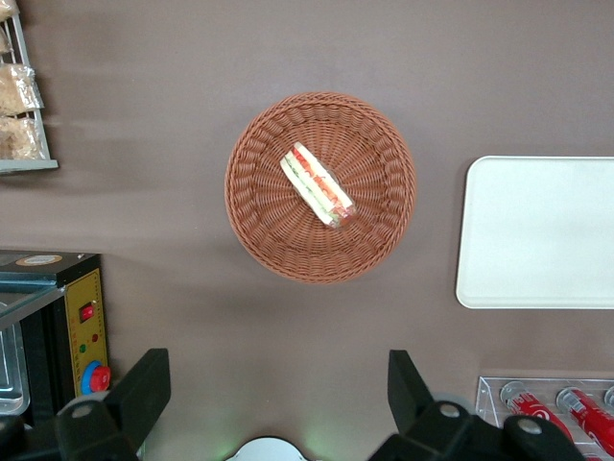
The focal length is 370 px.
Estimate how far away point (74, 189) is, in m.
0.63
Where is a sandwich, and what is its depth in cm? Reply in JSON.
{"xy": [317, 185], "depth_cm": 52.8}
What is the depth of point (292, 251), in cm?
63.0
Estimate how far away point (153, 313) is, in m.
0.68
